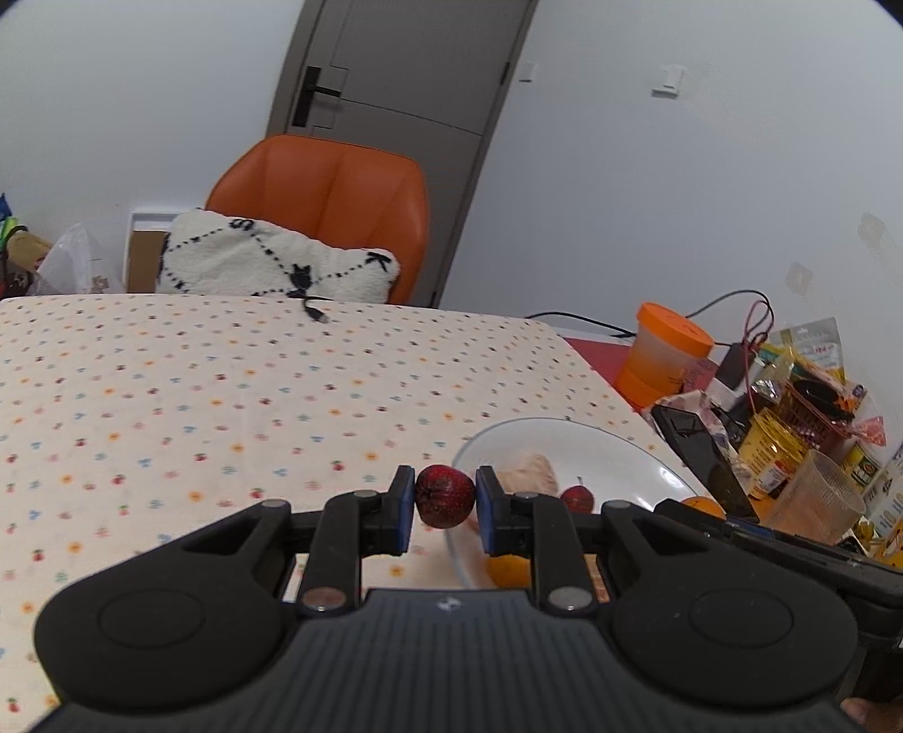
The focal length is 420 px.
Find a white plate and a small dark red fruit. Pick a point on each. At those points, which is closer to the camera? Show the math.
White plate: pixel (621, 451), depth: about 30.1 cm
Small dark red fruit: pixel (445, 497), depth: about 14.0 cm
Compare the depths: 14.0 < 30.1
Answer: small dark red fruit
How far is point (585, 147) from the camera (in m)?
1.118
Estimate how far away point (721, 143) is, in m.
0.718
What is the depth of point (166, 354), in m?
0.292
